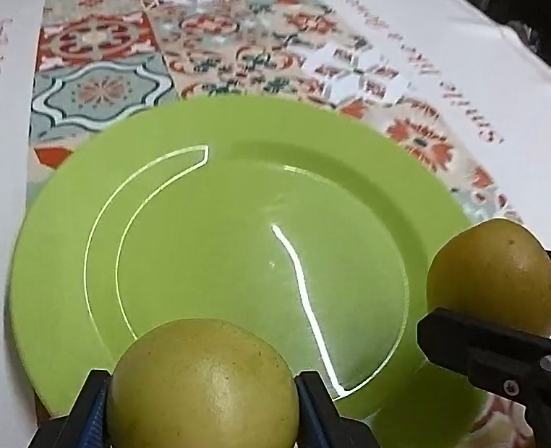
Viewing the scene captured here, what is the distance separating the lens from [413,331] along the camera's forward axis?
0.614 ft

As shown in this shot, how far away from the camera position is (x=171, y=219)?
0.21 meters

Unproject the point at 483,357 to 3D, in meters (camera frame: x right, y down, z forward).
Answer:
(0.058, 0.034, 0.108)

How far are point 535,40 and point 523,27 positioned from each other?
0.09 m

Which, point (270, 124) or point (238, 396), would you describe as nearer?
point (238, 396)

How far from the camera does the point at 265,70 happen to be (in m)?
0.32

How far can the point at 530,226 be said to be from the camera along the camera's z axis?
0.26m

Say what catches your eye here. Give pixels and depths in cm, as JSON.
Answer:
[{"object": "green plate", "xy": [208, 210], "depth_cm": 21.5}]

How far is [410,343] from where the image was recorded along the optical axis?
0.601 ft

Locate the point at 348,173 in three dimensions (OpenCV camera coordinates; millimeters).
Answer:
(40, -28, 241)

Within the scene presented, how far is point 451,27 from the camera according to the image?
481 mm

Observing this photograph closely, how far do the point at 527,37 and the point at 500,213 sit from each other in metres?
2.22

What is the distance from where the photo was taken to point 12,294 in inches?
5.90

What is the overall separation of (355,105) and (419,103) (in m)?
0.06

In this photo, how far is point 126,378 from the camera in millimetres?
87

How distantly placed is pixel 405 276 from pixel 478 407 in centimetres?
7.3

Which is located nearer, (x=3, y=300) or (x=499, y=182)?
(x=3, y=300)

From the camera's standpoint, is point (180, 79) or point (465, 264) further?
point (180, 79)
